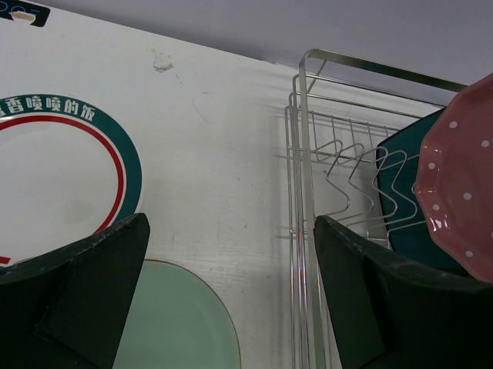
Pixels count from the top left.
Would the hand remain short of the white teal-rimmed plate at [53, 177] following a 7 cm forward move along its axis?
Yes.
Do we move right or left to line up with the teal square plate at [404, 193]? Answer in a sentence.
From the hand's current position, the teal square plate at [404, 193] is to the right.
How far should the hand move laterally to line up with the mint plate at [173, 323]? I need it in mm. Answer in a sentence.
I need to move sideways to line up with the mint plate at [173, 323], and the move is 60 mm to the left.
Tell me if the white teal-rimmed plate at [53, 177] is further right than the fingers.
No.
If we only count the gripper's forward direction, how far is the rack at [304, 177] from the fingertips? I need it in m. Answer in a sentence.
In the pointing direction, the distance still to close between the jaws and the rack at [304, 177] is 0.107 m.
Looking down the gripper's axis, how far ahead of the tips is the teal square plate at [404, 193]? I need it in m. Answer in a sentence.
Looking down the gripper's axis, the fingertips are behind the teal square plate at [404, 193] by 0.145 m.
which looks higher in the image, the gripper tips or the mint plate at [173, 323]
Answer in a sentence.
The gripper tips are higher in the image.
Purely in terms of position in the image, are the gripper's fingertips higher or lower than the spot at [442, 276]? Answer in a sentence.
In the image, the gripper's fingertips appear higher than the spot at [442, 276].
